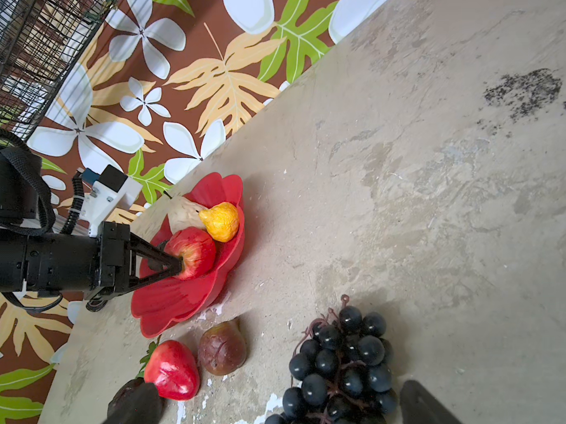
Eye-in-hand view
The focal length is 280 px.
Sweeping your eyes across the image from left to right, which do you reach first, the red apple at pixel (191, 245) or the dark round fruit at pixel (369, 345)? the red apple
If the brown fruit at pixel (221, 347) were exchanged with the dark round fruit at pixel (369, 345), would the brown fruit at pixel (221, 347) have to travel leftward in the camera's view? no
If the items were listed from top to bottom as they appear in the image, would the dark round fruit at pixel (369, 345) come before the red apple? no
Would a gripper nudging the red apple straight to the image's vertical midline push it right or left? right
